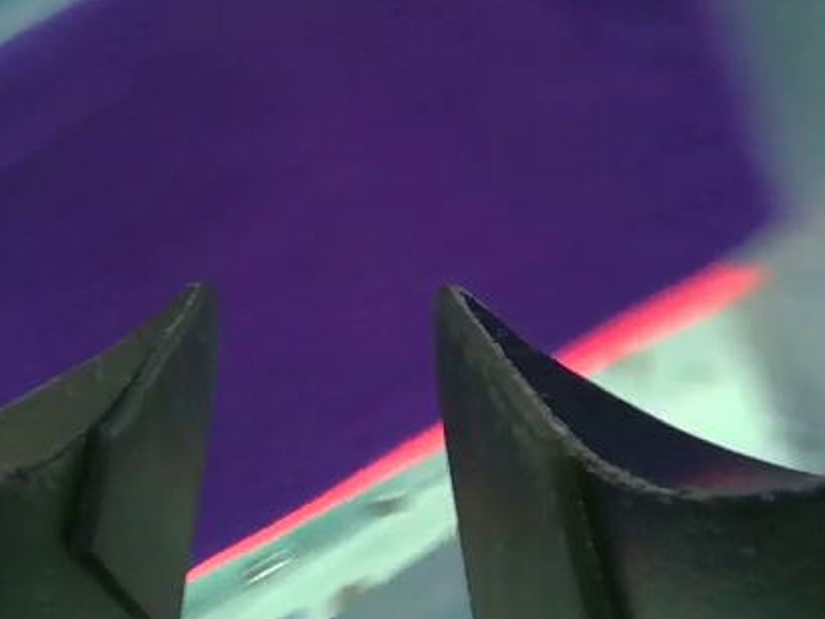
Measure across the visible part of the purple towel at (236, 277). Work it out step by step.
Actual span ≈ 16.6 cm
Endpoints: (84, 2), (346, 475)
Apparent span = √((346 - 84)² + (475 - 2)²) = 541 px
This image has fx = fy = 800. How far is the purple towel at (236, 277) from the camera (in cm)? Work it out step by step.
Distance = focal length · actual span / apparent span = 800 · 16.6 / 541 = 24.5 cm
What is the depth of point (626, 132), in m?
0.25
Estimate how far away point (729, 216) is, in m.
0.27
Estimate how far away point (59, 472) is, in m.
0.07
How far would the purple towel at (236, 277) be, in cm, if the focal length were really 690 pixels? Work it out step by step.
Distance = focal length · actual span / apparent span = 690 · 16.6 / 541 = 21.2 cm
